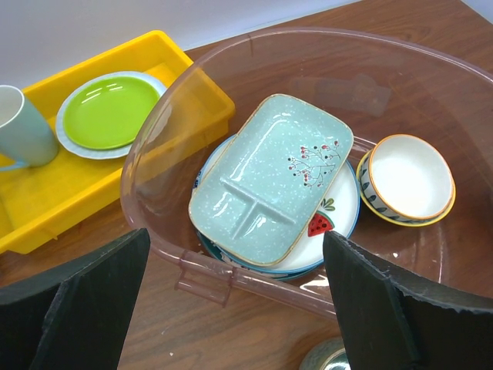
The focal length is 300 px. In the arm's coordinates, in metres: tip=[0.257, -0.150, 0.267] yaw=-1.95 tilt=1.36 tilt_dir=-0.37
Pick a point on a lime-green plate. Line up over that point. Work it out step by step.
Lime-green plate: pixel (106, 112)
Spot straight below the gripper: (244, 281)
Offset right in the image ~ -0.229 m
Offset up in the image ~ 0.288 m
Image right, in the arm's axes = (cos(yaw), sin(yaw)) = (cos(-1.95), sin(-1.95)) = (-0.370, -0.929)
Image up, in the arm's axes = (-sin(yaw), cos(yaw)) = (0.929, -0.370)
Move = offset right * image right + offset up * image up = -0.229 * (-0.370, -0.929) + 0.288 * (0.929, -0.370) = (0.352, 0.106) m
Target = tip + move = (0.257, -0.150) + (0.352, 0.106) = (0.609, -0.044) m
Length of the move = sqrt(0.352**2 + 0.106**2) = 0.368 m
Lined up before the move (within 0.02 m)? 0.368 >= 0.02, so no
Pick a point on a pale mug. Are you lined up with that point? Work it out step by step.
Pale mug: pixel (28, 142)
Spot straight below the gripper: (244, 281)
Offset right in the image ~ -0.315 m
Offset up in the image ~ 0.213 m
Image right, in the arm's axes = (cos(yaw), sin(yaw)) = (cos(-1.95), sin(-1.95)) = (-0.370, -0.929)
Image up, in the arm's axes = (-sin(yaw), cos(yaw)) = (0.929, -0.370)
Move = offset right * image right + offset up * image up = -0.315 * (-0.370, -0.929) + 0.213 * (0.929, -0.370) = (0.314, 0.214) m
Target = tip + move = (0.257, -0.150) + (0.314, 0.214) = (0.571, 0.064) m
Length of the move = sqrt(0.314**2 + 0.214**2) = 0.380 m
Lined up (within 0.02 m)? 0.380 >= 0.02, so no
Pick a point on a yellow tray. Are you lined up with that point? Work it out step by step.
Yellow tray: pixel (47, 200)
Spot straight below the gripper: (244, 281)
Offset right in the image ~ -0.305 m
Offset up in the image ~ 0.152 m
Image right, in the arm's axes = (cos(yaw), sin(yaw)) = (cos(-1.95), sin(-1.95)) = (-0.370, -0.929)
Image up, in the arm's axes = (-sin(yaw), cos(yaw)) = (0.929, -0.370)
Move = offset right * image right + offset up * image up = -0.305 * (-0.370, -0.929) + 0.152 * (0.929, -0.370) = (0.254, 0.227) m
Target = tip + move = (0.257, -0.150) + (0.254, 0.227) = (0.511, 0.077) m
Length of the move = sqrt(0.254**2 + 0.227**2) = 0.341 m
Lined up (within 0.02 m)? 0.341 >= 0.02, so no
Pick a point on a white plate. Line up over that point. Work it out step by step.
White plate: pixel (79, 150)
Spot straight below the gripper: (244, 281)
Offset right in the image ~ -0.251 m
Offset up in the image ~ 0.212 m
Image right, in the arm's axes = (cos(yaw), sin(yaw)) = (cos(-1.95), sin(-1.95)) = (-0.370, -0.929)
Image up, in the arm's axes = (-sin(yaw), cos(yaw)) = (0.929, -0.370)
Move = offset right * image right + offset up * image up = -0.251 * (-0.370, -0.929) + 0.212 * (0.929, -0.370) = (0.290, 0.155) m
Target = tip + move = (0.257, -0.150) + (0.290, 0.155) = (0.547, 0.005) m
Length of the move = sqrt(0.290**2 + 0.155**2) = 0.329 m
Lined up before the move (within 0.02 m)? 0.329 >= 0.02, so no
